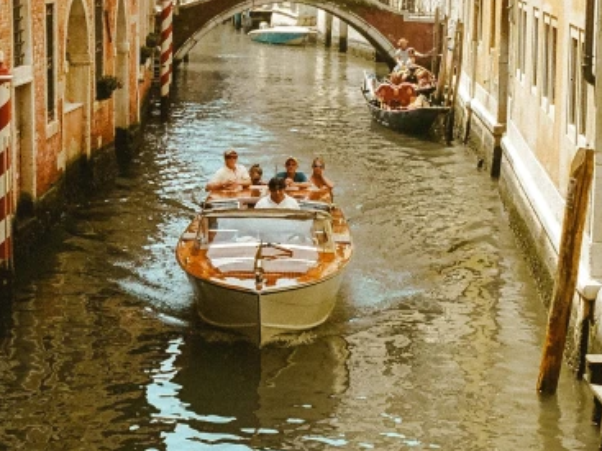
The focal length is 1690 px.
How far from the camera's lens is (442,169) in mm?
25565

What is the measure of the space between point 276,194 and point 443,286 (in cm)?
192

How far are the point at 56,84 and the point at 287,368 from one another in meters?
7.63

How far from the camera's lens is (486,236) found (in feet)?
64.8

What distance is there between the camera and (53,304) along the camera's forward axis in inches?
617

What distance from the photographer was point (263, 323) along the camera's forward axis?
1396 cm

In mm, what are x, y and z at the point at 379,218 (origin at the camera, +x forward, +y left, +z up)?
(21115, -980, 82)

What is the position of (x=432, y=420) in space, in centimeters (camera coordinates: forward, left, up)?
(1233, -95, -141)

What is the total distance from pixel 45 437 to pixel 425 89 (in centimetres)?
1974

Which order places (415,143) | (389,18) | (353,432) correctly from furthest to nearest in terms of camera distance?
(389,18)
(415,143)
(353,432)

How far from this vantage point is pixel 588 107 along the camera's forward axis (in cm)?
1467

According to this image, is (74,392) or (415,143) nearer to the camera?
(74,392)

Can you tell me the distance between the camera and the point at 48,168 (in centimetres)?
1955

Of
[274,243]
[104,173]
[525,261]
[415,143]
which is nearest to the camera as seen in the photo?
[274,243]

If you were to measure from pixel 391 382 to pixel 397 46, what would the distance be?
2578 centimetres

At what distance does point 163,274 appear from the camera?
56.5 ft

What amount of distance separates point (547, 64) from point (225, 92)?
60.3 feet

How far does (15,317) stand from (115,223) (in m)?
5.11

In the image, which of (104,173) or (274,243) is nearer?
(274,243)

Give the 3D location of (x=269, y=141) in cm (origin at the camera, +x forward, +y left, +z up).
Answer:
(2865, 53, 142)

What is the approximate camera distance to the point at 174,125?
1203 inches

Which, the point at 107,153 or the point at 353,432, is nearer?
the point at 353,432

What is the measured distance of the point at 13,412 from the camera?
12.2 metres
